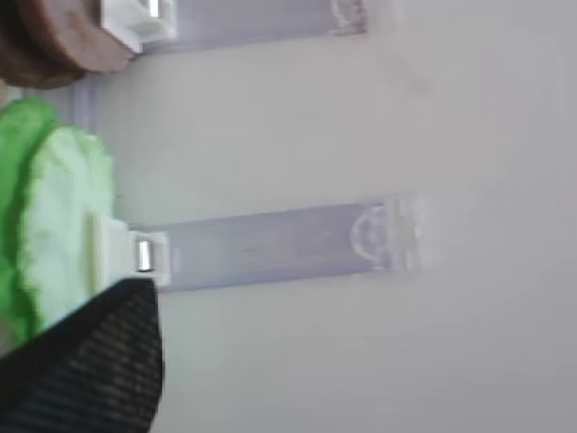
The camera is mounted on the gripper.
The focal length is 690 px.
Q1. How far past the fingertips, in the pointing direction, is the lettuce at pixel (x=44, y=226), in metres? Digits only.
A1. 0.124

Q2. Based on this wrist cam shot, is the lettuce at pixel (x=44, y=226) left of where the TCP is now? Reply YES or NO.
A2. YES

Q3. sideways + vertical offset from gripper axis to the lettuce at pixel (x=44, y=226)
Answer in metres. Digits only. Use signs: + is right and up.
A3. [-0.121, -0.040]

